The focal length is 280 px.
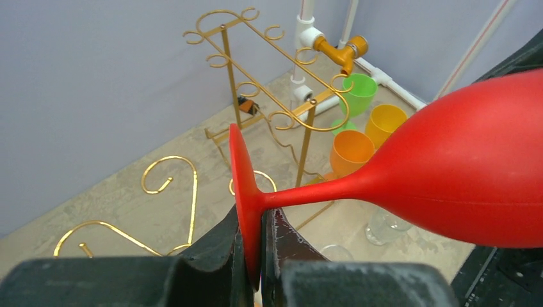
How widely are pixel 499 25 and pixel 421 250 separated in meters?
0.567

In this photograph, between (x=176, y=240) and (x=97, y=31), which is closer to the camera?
(x=97, y=31)

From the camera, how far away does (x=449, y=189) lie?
108 mm

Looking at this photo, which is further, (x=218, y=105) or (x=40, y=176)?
(x=218, y=105)

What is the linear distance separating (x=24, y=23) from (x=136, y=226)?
1.349ft

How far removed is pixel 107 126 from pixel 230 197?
31.2 cm

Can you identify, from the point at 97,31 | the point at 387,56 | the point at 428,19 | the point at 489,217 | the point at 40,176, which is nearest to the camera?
the point at 489,217

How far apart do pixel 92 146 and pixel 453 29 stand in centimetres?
94.3

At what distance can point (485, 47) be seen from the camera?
69.6 centimetres

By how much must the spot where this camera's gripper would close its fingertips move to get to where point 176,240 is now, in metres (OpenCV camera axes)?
(-0.207, 0.159, 0.443)

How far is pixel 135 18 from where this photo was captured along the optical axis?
0.493 meters

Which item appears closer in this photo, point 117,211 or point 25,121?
point 25,121

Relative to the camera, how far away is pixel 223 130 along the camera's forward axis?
0.772 meters

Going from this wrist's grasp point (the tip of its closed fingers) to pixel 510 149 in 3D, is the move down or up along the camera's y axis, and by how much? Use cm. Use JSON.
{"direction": "up", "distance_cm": 2.6}

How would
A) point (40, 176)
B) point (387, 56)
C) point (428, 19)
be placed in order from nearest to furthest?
1. point (40, 176)
2. point (428, 19)
3. point (387, 56)

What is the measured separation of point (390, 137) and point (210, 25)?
586 millimetres

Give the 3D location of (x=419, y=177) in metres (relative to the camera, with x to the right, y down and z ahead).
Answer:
(0.059, 0.009, 0.113)

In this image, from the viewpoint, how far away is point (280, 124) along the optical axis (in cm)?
79.0

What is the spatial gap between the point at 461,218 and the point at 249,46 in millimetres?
712

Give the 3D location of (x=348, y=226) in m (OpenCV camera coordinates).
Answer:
(0.168, 0.161, 0.630)

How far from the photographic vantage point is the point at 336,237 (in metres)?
0.613

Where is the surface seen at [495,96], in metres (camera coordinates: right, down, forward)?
(0.085, -0.023, 0.104)

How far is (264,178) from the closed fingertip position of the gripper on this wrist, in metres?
0.541

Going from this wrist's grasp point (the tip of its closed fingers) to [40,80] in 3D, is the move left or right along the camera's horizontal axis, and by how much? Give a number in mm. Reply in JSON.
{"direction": "left", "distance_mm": 384}

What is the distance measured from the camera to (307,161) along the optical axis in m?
0.725

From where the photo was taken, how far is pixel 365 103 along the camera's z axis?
2.167 ft

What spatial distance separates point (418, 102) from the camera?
2.712ft
